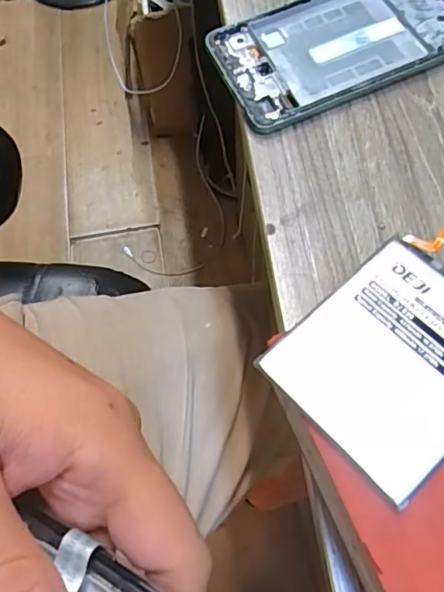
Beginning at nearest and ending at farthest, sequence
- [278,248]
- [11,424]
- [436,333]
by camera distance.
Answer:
[11,424], [436,333], [278,248]

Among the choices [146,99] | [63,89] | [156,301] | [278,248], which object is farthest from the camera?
[63,89]

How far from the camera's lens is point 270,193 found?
0.27 m

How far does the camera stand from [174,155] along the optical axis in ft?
3.76

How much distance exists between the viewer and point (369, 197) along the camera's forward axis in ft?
0.87

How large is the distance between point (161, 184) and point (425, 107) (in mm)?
921

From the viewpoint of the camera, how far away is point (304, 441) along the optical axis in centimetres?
18.5

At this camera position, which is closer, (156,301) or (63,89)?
(156,301)

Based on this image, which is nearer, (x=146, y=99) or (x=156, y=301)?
(x=156, y=301)

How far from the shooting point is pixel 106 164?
1.17 metres

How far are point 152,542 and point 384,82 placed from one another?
0.806 ft

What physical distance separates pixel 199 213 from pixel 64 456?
1013 mm

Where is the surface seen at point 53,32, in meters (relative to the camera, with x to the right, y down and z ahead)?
(-0.424, -0.664, 1.325)

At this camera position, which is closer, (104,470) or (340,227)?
(104,470)

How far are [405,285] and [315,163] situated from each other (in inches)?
3.89

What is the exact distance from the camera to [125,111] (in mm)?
1202

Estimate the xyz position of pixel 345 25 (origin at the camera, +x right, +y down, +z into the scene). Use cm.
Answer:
(6.8, -15.0, 30.0)

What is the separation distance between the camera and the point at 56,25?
1.32 m

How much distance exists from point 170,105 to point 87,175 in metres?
0.25

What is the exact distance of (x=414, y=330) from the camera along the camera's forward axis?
0.19 meters

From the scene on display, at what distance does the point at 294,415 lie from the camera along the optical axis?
7.29 inches

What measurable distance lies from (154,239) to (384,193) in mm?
860

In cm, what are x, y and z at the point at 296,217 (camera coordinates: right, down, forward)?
(3.5, -3.8, 26.1)
